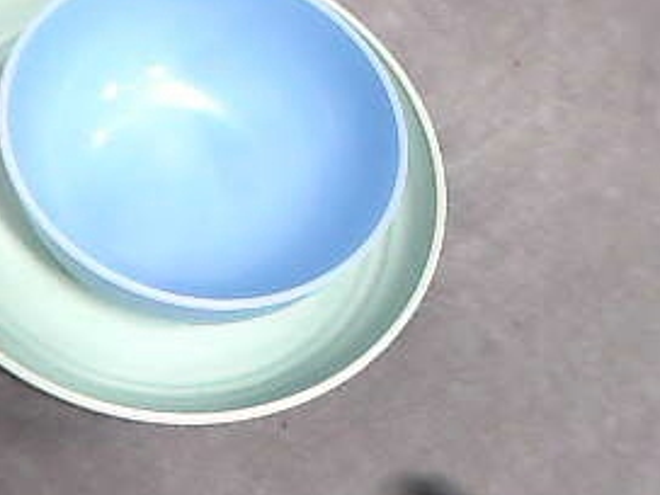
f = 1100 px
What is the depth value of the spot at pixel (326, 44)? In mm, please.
404 mm
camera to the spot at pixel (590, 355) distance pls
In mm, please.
425 mm
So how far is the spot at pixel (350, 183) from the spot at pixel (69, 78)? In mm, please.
108 mm
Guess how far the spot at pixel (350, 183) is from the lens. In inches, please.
15.6 in
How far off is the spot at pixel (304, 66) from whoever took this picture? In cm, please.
41.0 cm
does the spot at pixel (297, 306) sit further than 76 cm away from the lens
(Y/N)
N
